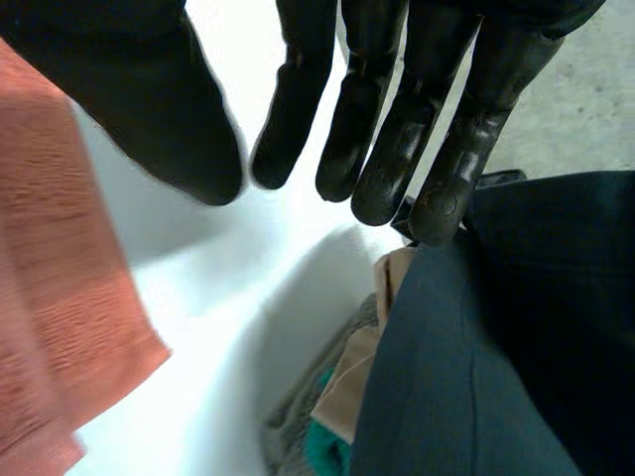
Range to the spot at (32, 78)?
0.149 meters.
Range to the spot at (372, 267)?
0.442 meters.
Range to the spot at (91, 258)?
0.155 meters.
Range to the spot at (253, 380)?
0.221 meters.
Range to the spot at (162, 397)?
0.169 meters.
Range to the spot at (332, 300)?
0.332 meters.
